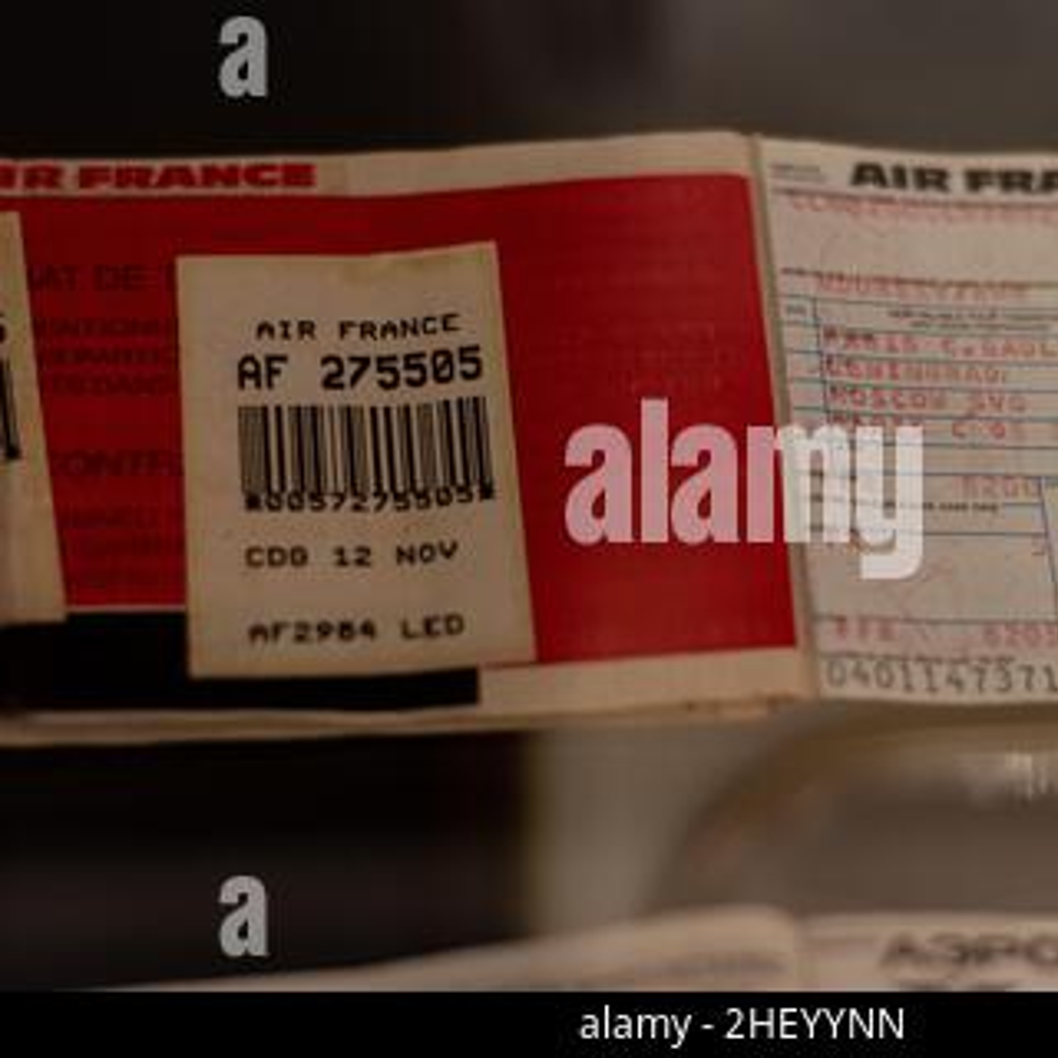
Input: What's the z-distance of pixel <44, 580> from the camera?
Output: around 43.8 cm
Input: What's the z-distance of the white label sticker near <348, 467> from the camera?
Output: around 44.6 cm
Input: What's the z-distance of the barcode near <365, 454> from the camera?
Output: around 44.7 cm
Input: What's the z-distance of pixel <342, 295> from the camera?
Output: around 45.9 cm
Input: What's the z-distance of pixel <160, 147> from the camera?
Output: around 47.8 cm
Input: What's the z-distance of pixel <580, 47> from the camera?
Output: around 49.9 cm
